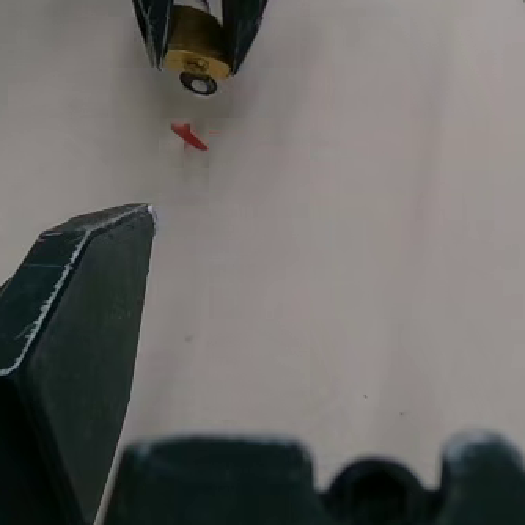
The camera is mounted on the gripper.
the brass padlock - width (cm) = 2.0
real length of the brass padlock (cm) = 2.8
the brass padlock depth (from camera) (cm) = 20.1
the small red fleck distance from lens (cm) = 22.7
